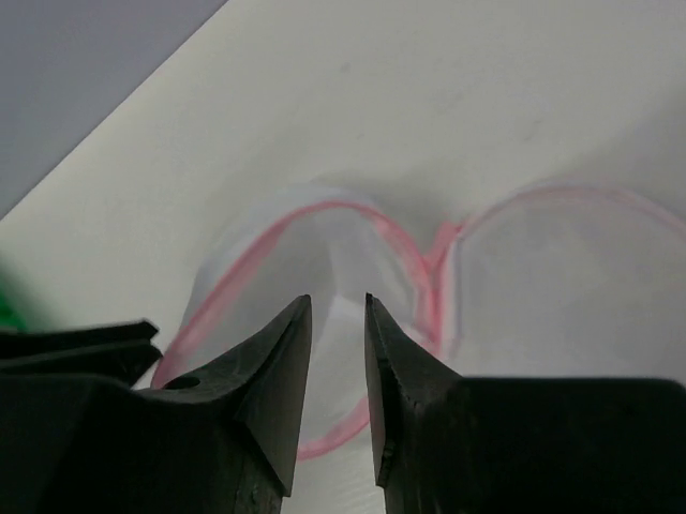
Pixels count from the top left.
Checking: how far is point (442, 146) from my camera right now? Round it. 32 centimeters
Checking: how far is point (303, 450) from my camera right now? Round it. 31 centimeters
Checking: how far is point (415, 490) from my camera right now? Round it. 6 centimeters
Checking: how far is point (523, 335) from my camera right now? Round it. 26 centimeters
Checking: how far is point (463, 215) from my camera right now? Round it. 30 centimeters
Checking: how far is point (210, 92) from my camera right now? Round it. 47 centimeters
